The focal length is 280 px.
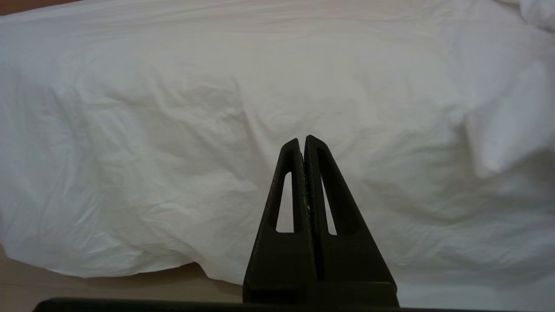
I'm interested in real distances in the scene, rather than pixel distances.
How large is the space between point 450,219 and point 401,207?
0.079 meters

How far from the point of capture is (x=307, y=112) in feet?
1.368

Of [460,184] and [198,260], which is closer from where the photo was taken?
[460,184]

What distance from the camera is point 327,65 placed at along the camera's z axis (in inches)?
17.24

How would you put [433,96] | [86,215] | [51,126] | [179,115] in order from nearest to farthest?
[433,96]
[179,115]
[51,126]
[86,215]

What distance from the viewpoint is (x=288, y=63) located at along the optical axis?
1.451 ft

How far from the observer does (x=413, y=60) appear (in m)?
0.431

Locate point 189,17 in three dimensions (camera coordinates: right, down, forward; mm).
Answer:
(-194, -309, 612)

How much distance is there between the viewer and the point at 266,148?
42.2 centimetres

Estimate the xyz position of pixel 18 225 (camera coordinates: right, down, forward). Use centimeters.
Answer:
(-47.1, 12.1, 50.9)

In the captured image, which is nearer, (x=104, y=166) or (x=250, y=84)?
(x=250, y=84)

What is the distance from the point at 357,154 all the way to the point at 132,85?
1.200ft

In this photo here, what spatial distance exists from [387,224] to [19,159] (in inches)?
24.85

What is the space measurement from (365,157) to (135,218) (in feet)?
1.273

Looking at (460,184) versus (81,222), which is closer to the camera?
(460,184)

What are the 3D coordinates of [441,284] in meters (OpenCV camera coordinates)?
(0.286, 0.221, 0.494)

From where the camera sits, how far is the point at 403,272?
0.486m

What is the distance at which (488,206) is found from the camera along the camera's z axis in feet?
1.367

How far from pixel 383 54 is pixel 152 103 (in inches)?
14.51

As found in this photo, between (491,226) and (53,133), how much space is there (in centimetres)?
72.8

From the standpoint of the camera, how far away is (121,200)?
18.77 inches

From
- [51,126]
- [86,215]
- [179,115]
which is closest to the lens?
[179,115]

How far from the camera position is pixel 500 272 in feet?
1.510
